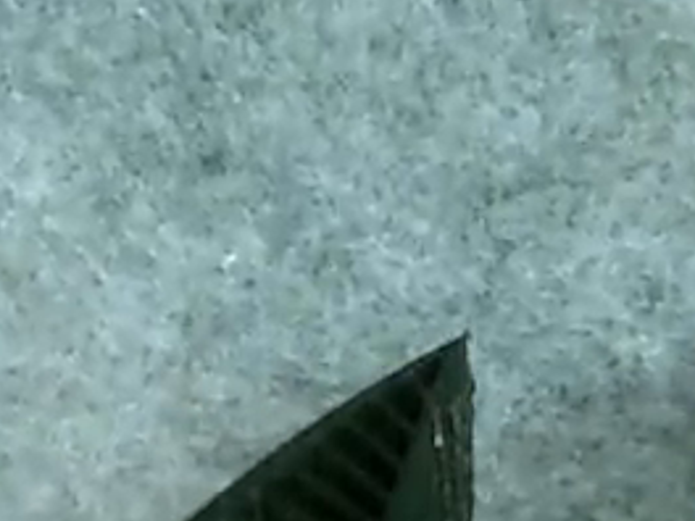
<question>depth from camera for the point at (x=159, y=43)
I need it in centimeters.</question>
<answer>14.2 cm</answer>
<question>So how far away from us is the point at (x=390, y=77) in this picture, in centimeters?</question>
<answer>13.6 cm</answer>
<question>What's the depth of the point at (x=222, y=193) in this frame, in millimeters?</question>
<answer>145 mm</answer>
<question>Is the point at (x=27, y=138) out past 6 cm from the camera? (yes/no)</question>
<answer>Yes</answer>
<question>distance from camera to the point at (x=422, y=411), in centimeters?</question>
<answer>11.6 cm</answer>
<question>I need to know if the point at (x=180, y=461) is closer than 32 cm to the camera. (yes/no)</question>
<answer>Yes</answer>
